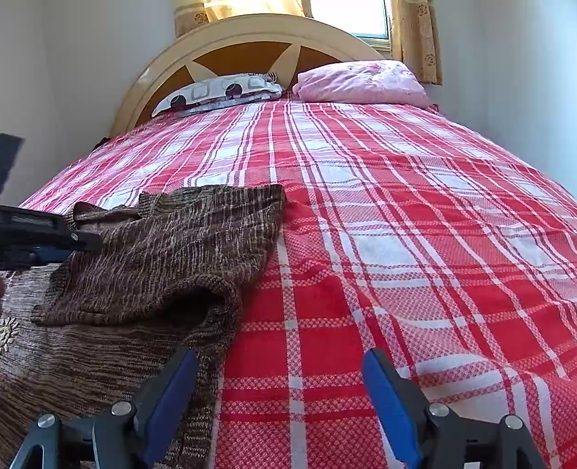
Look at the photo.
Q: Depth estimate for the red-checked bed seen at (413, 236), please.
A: 9.1 inches
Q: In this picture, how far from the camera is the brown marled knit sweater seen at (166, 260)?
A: 8.3 inches
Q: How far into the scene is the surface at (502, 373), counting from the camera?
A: 3.8 inches
